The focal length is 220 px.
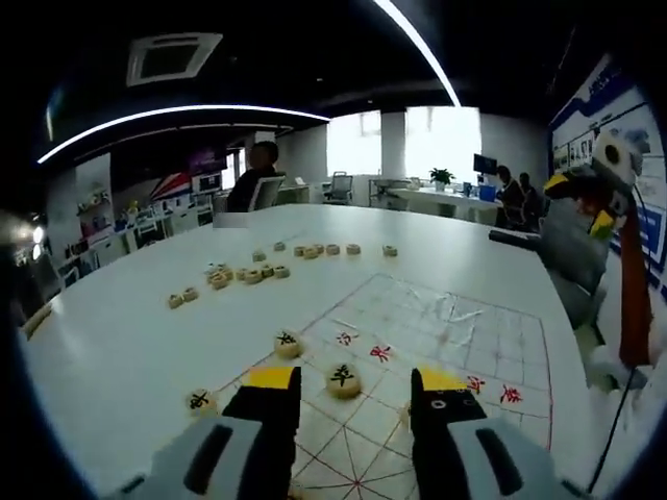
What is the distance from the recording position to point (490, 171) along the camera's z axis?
3280mm

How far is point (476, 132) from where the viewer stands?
3255 millimetres

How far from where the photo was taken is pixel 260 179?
148.3cm

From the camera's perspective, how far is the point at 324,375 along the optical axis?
162mm

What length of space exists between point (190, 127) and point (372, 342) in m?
5.912

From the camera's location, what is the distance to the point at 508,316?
21.3cm

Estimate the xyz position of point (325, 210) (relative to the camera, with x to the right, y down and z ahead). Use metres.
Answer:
(-0.096, -0.243, 0.891)

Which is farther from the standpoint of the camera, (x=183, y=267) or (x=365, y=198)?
(x=365, y=198)

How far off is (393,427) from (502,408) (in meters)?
0.087

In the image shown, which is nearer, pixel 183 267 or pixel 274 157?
pixel 183 267

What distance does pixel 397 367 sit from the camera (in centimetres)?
16.7

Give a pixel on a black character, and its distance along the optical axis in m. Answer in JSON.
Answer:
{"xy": [341, 381], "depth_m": 0.144}

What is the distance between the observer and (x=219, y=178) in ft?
8.367

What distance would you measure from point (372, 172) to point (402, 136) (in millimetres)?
1132

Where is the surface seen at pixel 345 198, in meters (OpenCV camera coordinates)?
(-0.065, -1.415, 4.243)

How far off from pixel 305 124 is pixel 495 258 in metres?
6.478

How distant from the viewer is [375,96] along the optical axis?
11.802 ft

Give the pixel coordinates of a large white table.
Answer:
[125, 345]

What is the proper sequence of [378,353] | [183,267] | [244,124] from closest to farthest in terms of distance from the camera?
[378,353]
[183,267]
[244,124]

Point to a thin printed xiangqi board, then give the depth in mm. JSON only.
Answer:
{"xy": [438, 332], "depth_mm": 202}
